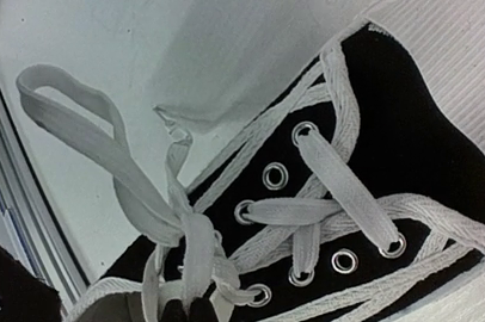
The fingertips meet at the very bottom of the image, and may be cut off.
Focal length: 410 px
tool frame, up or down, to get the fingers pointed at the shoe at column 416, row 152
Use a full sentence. In the end effector's frame, the vertical direction toward the shoe at column 416, row 152 is up.
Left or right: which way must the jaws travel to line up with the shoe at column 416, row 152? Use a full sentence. In the photo, the shoe at column 416, row 152 is found to the right of the gripper.
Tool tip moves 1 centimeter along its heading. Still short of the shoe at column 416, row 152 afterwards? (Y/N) Y
